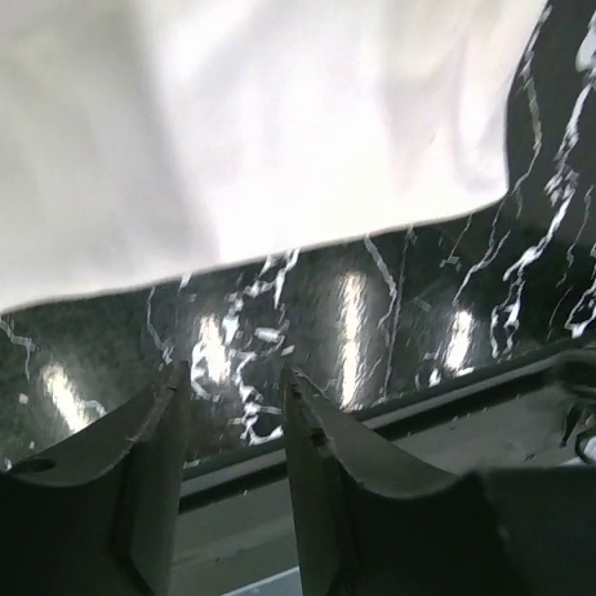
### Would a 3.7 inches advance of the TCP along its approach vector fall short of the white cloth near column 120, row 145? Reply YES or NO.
NO

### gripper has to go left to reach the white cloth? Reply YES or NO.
YES

